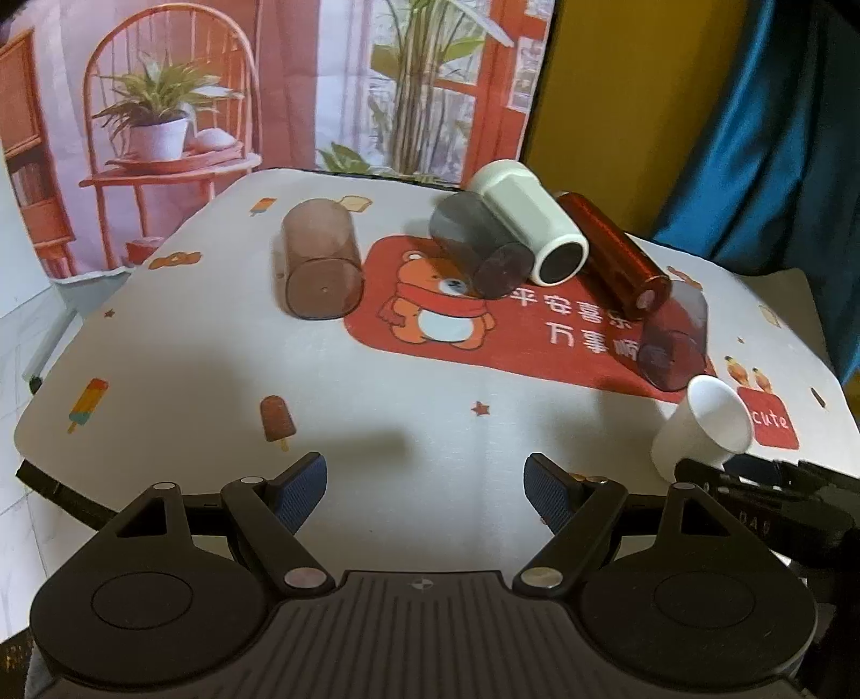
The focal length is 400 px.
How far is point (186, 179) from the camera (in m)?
0.633
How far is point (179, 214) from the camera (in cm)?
69.3
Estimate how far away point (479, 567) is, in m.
0.203
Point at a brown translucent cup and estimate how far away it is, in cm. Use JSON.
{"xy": [321, 248], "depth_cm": 28.2}
